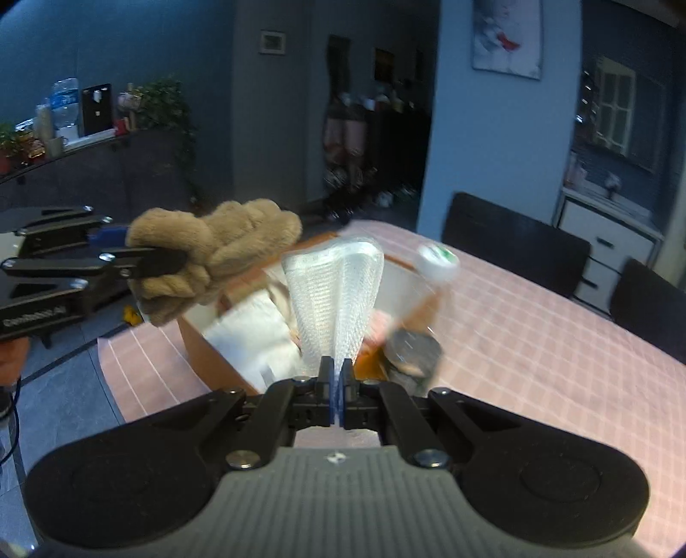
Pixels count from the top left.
[request] How far from the point at (565, 185) is the point at (470, 109)?
Options: 0.41 meters | 1.48 meters | 2.80 meters | 0.78 meters
[reply] 0.78 meters
[request] How far from the point at (135, 368) is the point at (410, 182)?
Options: 6.37 meters | 3.52 meters
[reply] 3.52 meters
[request] How far from the point at (375, 169) is the point at (486, 308)?
Options: 2.69 meters | 4.74 meters
[reply] 2.69 meters
[request] Compare the point at (486, 308) with the point at (375, 169): which one is closer to the camera?
Options: the point at (375, 169) | the point at (486, 308)
[reply] the point at (486, 308)
